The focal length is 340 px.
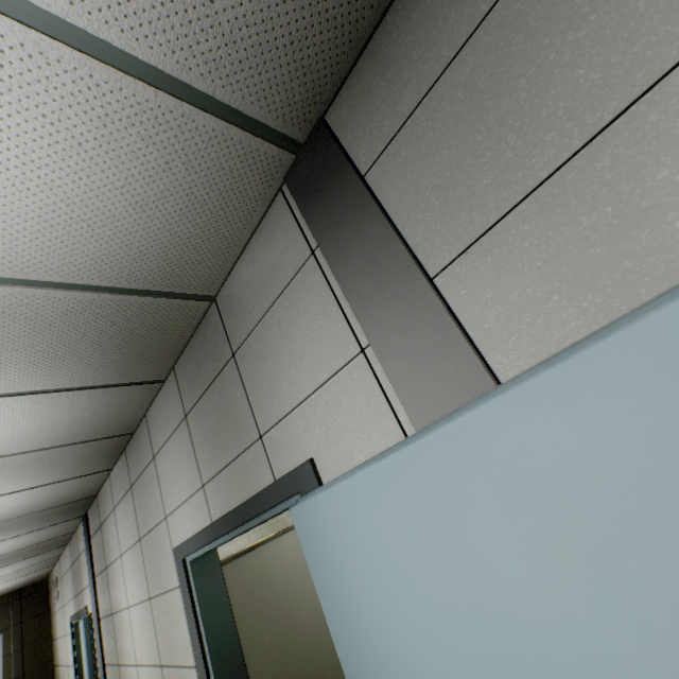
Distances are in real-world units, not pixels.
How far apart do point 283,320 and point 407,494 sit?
3.07 ft

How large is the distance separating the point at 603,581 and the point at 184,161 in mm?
1669

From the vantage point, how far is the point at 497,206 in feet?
2.98

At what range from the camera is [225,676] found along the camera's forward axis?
2133 mm

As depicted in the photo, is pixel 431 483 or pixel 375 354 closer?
pixel 431 483

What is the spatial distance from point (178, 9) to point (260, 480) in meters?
1.80

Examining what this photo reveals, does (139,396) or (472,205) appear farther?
(139,396)

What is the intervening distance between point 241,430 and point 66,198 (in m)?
1.26

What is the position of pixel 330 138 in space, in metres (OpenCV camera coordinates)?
(-0.03, -0.77, 1.31)

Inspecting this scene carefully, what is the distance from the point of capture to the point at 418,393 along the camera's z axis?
1.04m

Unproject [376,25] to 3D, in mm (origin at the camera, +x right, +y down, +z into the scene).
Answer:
(126, -1082, 1172)

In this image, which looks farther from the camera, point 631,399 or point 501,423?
point 501,423

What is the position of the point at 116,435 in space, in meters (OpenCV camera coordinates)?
(-2.04, 0.88, 3.11)

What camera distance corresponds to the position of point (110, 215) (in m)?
1.34

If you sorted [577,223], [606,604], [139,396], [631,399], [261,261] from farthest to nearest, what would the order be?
[139,396] > [261,261] > [577,223] > [606,604] > [631,399]

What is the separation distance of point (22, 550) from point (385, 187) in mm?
7374

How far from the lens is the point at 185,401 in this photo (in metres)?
2.39

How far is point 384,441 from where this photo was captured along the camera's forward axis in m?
1.17

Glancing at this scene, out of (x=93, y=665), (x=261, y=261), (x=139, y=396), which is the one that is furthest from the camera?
(x=93, y=665)

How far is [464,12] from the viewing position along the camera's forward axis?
3.17 feet

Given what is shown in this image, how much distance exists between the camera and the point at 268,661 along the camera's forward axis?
7.84 ft

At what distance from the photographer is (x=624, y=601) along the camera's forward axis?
0.59m

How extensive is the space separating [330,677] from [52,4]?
3.84 metres
